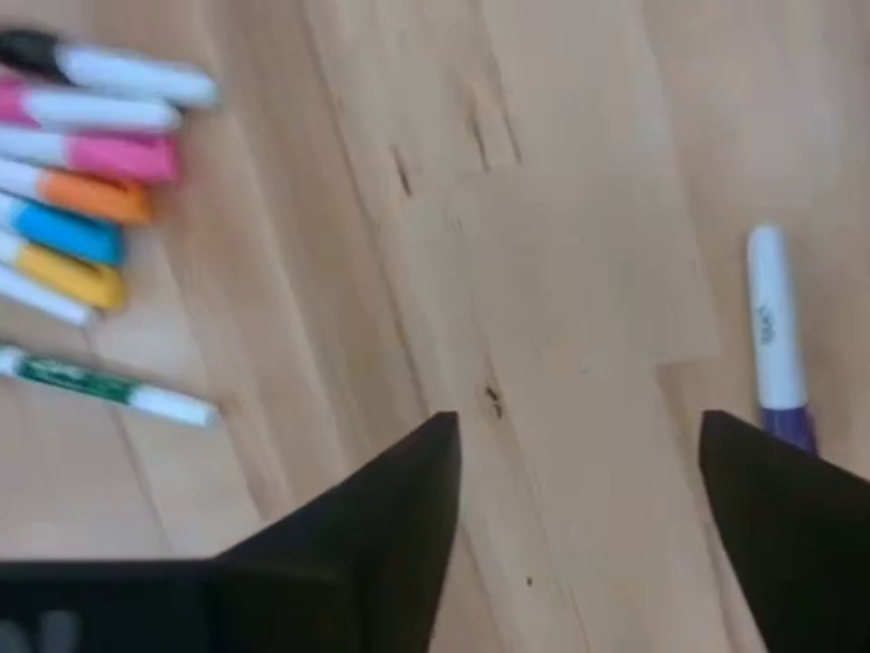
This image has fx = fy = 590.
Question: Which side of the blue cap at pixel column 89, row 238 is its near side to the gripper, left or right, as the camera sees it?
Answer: right

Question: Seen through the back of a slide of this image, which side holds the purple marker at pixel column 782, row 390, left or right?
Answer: left

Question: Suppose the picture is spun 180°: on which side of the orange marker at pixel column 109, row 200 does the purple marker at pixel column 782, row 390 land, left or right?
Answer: left

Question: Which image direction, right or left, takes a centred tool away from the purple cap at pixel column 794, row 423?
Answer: left

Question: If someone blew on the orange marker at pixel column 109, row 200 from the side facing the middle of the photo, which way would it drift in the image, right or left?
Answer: left

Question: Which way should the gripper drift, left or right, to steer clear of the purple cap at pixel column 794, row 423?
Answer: left

